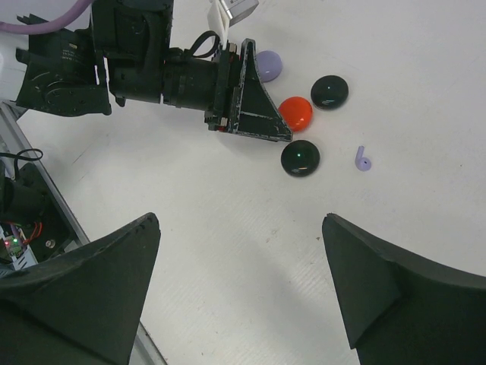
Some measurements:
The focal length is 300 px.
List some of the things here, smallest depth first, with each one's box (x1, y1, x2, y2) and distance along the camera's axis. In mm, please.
small purple plastic piece: [355, 146, 372, 172], 352 mm
black round stone: [281, 140, 320, 177], 366 mm
black round stone: [311, 75, 349, 110], 387 mm

